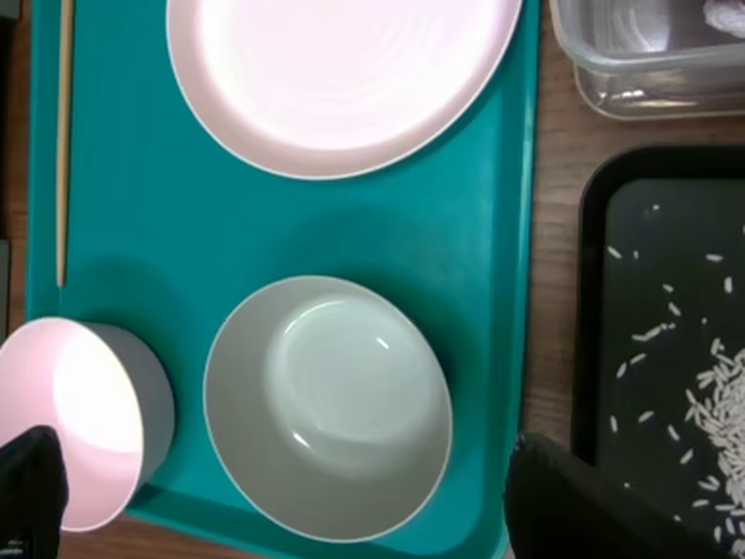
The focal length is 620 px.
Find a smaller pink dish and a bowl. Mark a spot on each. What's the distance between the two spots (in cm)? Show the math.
Smaller pink dish: pixel (77, 372), depth ≈ 38.4 cm
Bowl: pixel (328, 391), depth ≈ 32.1 cm
Difference in the image plane ≈ 15.1 cm
Depth difference = 38.4 − 32.1 = 6.3 cm
Distance = √(difference in the image plane² + depth difference²) = √(15.1² + 6.3²) = 16.4 cm
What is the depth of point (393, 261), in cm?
31.2
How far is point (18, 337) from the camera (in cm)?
36.8
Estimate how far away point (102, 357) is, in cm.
37.7
